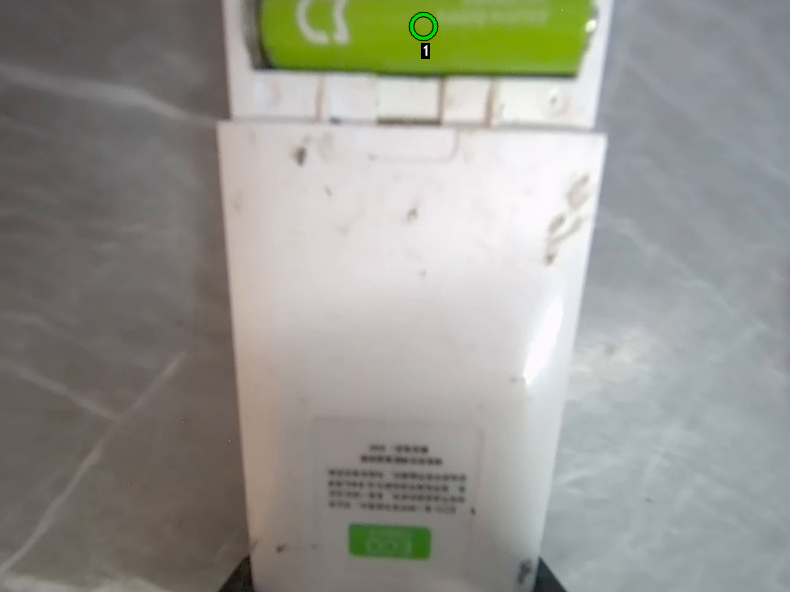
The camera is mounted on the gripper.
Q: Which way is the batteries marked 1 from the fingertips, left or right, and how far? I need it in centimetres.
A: Right: 0.5 cm.
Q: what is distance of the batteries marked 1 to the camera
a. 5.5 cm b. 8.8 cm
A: a
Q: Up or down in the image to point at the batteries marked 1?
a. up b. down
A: a
